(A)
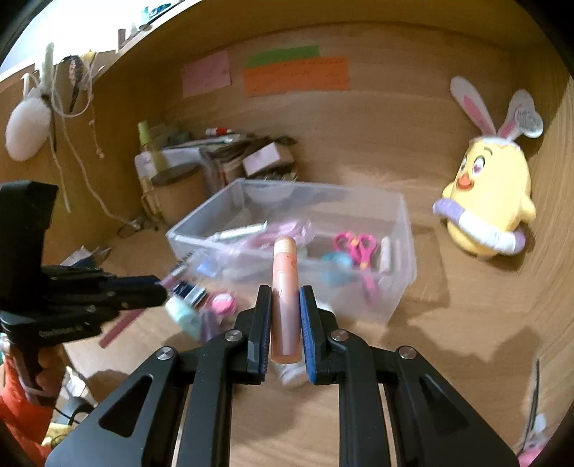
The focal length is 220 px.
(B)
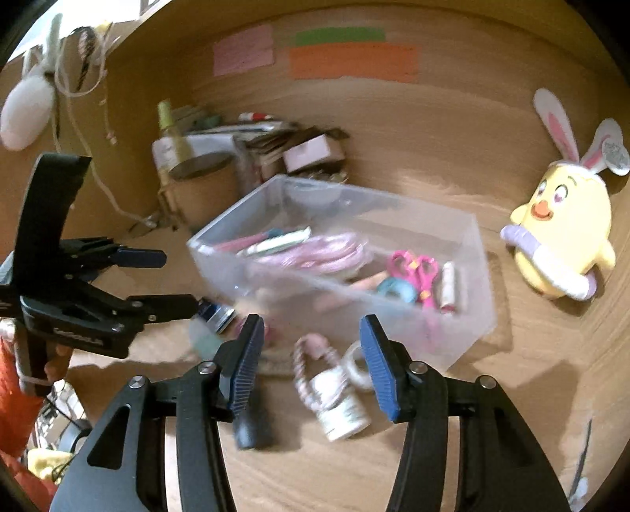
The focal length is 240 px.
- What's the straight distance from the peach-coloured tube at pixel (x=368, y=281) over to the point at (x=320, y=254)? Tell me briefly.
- About 2.2 in.
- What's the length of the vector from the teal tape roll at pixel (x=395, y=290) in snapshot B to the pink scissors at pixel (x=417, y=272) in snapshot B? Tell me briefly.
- Roughly 1.9 in.
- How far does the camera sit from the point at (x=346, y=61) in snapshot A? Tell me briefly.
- Somewhere near 10.9 in.
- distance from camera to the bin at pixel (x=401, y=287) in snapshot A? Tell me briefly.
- About 6.2 in.
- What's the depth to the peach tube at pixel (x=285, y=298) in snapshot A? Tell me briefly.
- 4.5 in, roughly.
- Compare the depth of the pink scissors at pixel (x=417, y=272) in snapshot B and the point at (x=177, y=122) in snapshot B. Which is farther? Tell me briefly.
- The point at (x=177, y=122) in snapshot B is the farther one.
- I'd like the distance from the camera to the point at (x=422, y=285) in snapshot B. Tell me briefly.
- The point at (x=422, y=285) in snapshot B sits about 9.3 in away.
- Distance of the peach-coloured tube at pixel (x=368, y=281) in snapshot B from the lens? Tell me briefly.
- It's about 9.5 in away.
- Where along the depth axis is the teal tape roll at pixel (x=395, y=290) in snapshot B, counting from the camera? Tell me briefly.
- Its depth is about 8.9 in.
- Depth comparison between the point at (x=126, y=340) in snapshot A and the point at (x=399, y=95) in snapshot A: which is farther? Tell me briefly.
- The point at (x=399, y=95) in snapshot A is further away.
